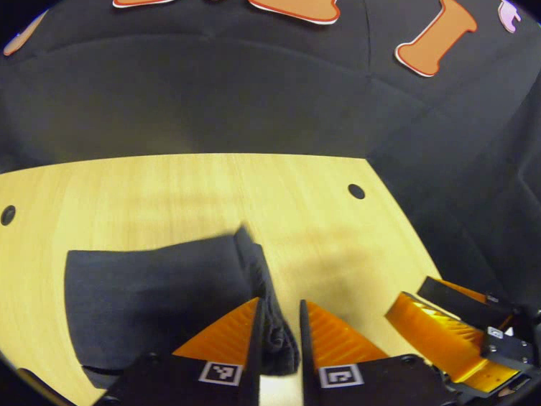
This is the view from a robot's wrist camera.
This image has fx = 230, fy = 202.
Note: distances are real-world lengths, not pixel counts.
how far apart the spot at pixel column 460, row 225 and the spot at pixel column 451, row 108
approx. 0.665 meters
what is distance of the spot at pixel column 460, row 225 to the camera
approx. 0.755 meters
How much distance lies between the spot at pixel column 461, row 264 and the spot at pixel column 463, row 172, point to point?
approx. 0.583 meters
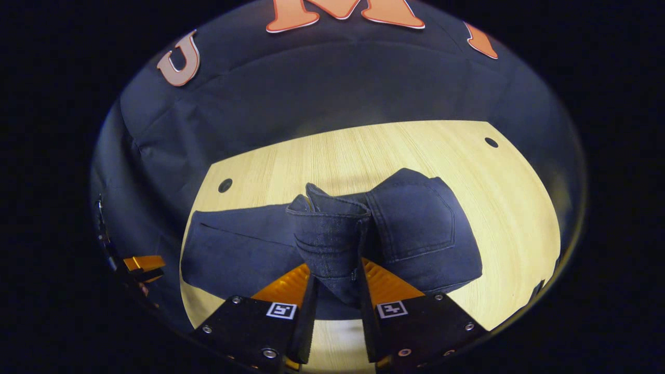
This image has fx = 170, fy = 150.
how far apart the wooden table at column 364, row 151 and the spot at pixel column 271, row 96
approx. 0.291 meters
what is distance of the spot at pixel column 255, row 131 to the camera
approx. 0.433 meters
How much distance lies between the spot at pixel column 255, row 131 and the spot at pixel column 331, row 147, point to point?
approx. 0.244 meters
